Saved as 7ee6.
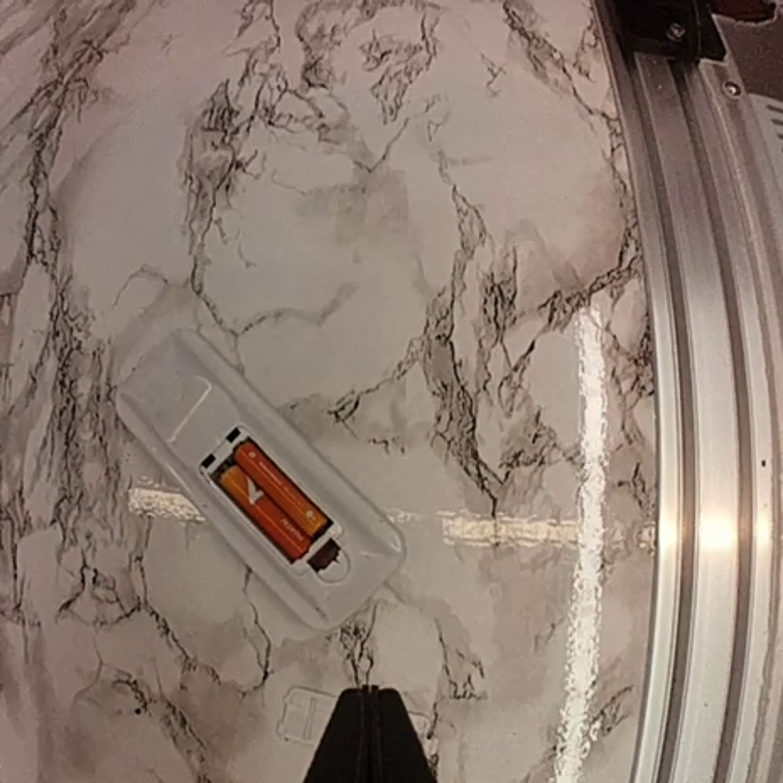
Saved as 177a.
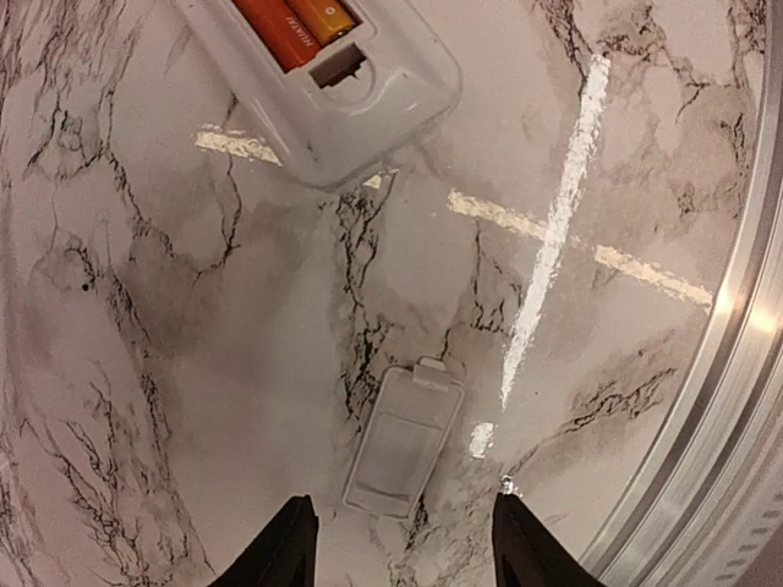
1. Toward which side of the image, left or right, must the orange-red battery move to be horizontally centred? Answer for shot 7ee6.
right
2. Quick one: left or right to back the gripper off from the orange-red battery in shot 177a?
right
